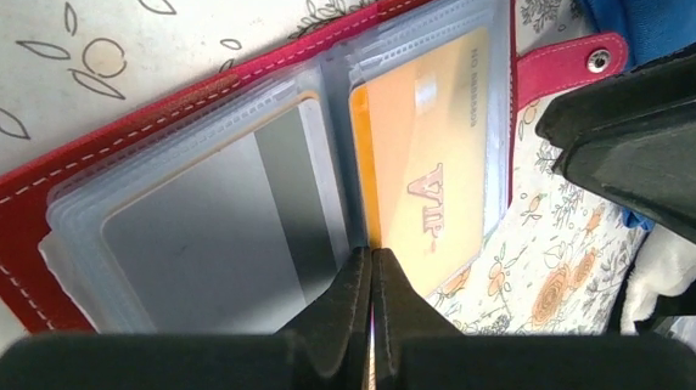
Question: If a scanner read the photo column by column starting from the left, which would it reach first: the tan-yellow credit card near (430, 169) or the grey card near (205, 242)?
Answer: The grey card.

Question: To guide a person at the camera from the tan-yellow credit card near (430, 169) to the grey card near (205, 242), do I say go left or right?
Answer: Left.

